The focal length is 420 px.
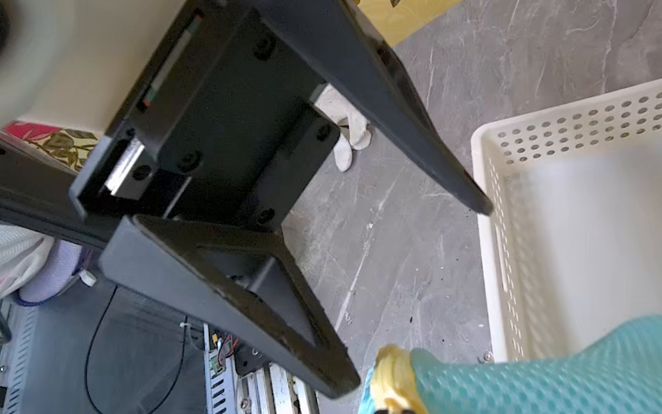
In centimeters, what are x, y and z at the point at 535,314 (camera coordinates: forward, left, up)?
(39.6, -20.3, -9.8)

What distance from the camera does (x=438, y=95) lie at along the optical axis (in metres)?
0.593

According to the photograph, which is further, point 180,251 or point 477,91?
point 477,91

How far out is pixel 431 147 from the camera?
11.5cm

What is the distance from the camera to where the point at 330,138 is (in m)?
0.182

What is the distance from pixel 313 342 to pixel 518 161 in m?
0.393

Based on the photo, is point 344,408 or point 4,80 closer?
point 4,80

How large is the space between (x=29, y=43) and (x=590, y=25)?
0.616 metres

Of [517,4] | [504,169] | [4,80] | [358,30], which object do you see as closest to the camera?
[4,80]

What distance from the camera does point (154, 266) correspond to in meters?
0.139

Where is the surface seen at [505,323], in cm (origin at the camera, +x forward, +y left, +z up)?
(33.6, -14.6, -9.0)

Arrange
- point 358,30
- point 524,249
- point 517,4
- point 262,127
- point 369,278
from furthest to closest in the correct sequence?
point 517,4
point 369,278
point 524,249
point 262,127
point 358,30

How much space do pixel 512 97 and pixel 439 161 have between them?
47.6 cm

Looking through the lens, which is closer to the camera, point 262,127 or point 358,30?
point 358,30

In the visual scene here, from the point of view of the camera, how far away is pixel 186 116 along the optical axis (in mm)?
142

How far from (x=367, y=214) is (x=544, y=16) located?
0.366m

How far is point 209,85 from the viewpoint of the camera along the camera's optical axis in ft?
0.460

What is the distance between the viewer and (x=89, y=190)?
6.29 inches

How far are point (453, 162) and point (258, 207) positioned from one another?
0.304ft

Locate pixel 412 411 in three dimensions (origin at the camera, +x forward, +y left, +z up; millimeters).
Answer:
(91, -18, -41)

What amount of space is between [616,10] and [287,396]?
0.615 m

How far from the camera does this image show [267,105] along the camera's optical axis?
0.161m

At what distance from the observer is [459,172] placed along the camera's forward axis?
115mm
